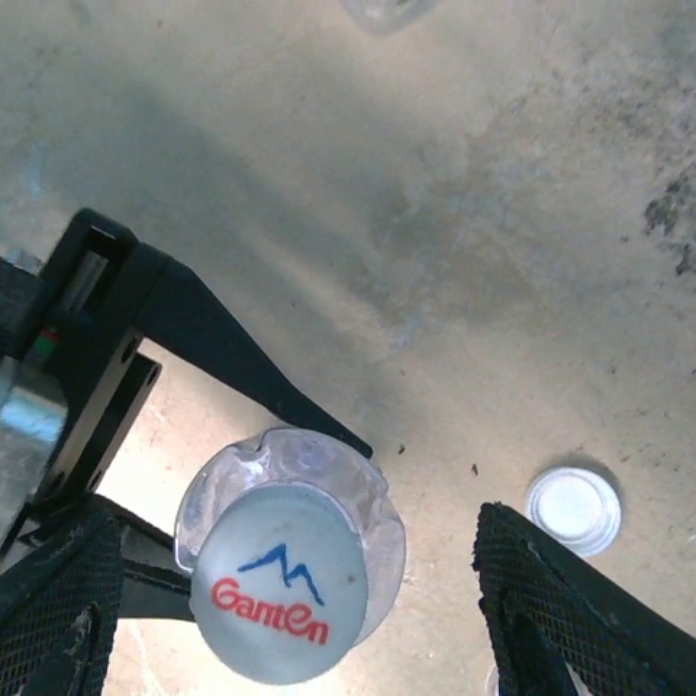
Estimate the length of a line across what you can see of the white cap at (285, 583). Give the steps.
True size: about 3.1 cm
Opposite edges: (192, 583), (366, 583)
Size in the image = 366 - 192 = 174 px
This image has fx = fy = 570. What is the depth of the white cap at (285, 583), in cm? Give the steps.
Distance = focal length * true size / size in the image = 570 * 3.1 / 174 = 10.2 cm
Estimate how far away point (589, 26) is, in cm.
28.9
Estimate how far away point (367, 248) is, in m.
0.294
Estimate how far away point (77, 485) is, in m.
0.180
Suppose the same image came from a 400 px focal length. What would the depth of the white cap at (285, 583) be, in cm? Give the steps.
Distance = focal length * true size / size in the image = 400 * 3.1 / 174 = 7.1 cm
